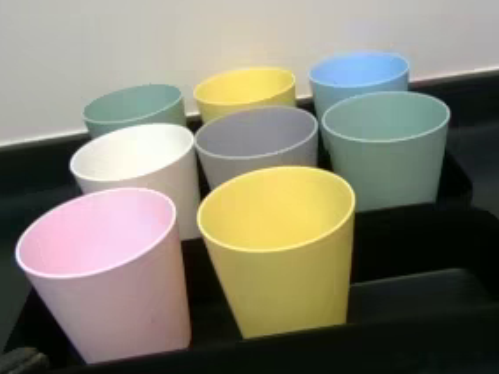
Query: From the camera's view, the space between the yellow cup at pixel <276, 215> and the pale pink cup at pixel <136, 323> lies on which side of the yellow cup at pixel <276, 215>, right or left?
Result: left
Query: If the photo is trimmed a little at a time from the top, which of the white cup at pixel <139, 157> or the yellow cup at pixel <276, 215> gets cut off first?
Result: the white cup
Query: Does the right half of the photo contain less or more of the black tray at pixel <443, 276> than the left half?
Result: more
